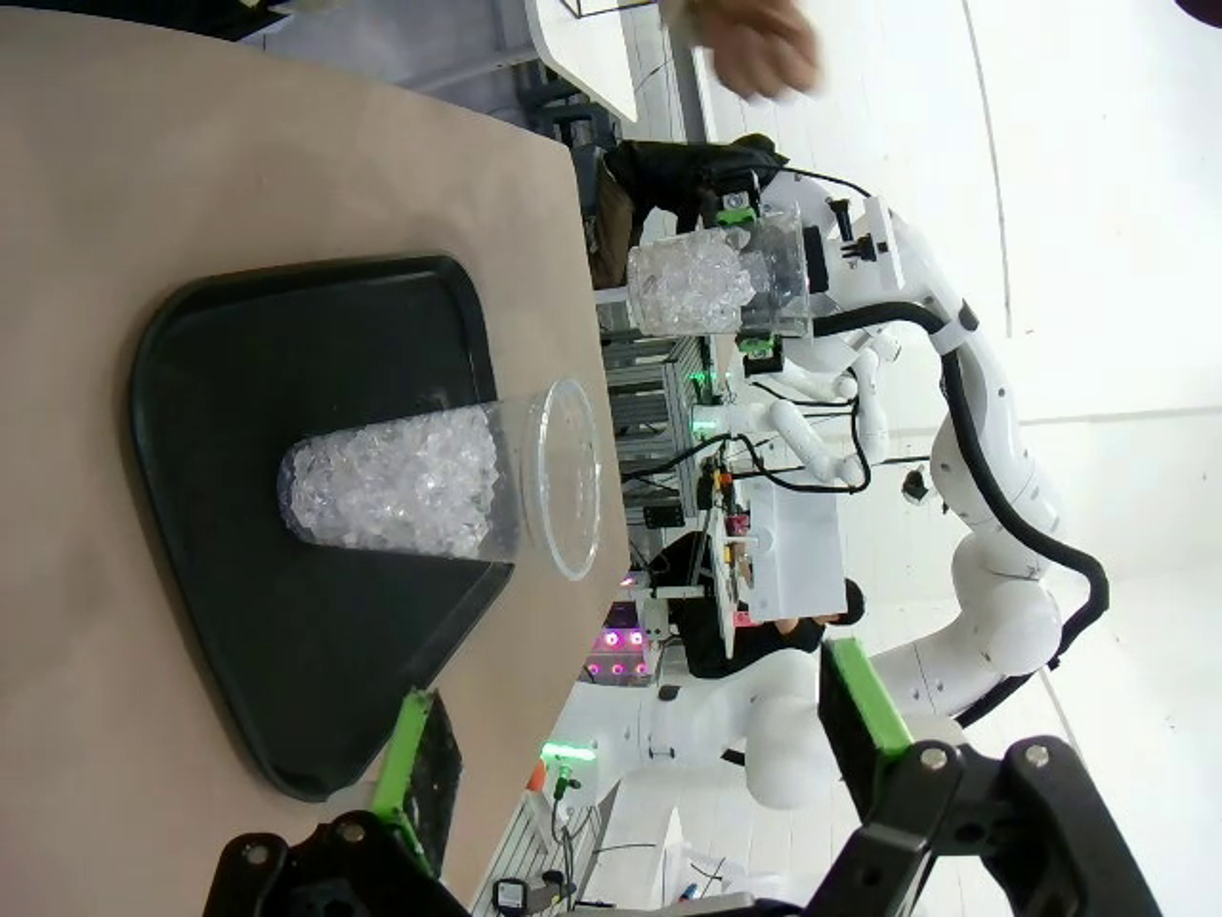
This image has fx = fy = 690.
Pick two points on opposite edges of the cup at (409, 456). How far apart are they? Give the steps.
Actual size ≈ 15.6 cm
Opposite edges: (301, 441), (598, 483)
Size in the image = √((598 - 301)² + (483 - 441)²) = 300 px
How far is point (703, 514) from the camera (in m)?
2.793
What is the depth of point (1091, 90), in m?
2.858
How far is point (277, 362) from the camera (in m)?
0.323
